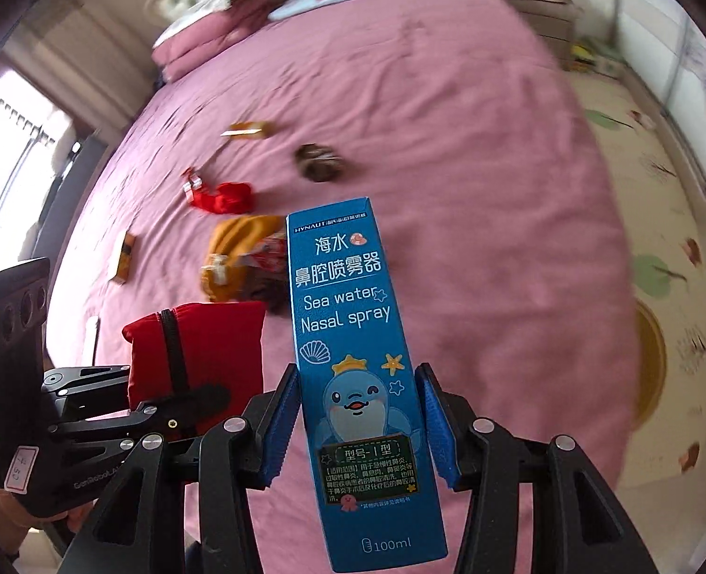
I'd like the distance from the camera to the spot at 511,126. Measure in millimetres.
I'd estimate 312 mm.

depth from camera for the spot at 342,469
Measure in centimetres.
About 9.1 cm from the camera.

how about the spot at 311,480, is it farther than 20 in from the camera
no

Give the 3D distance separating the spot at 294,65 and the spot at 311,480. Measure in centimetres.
~84.3 cm

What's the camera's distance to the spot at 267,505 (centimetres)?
I'd say 25.0 cm.

